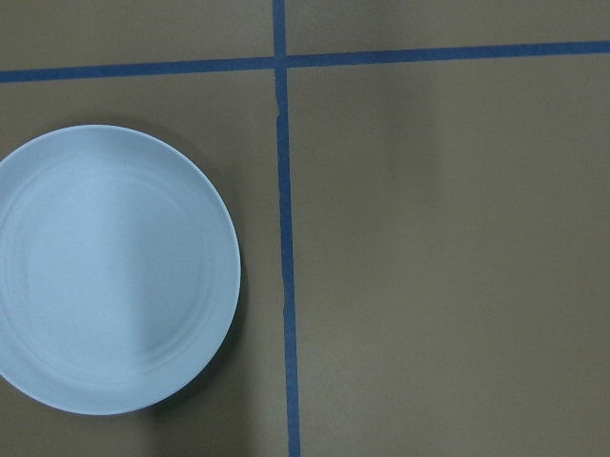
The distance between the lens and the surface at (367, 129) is 0.37 meters.
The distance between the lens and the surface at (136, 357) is 0.37 meters.
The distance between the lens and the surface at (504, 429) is 0.37 meters.
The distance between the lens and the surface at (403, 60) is 0.37 meters.
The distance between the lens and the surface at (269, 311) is 0.37 meters.
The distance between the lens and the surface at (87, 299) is 0.37 meters.
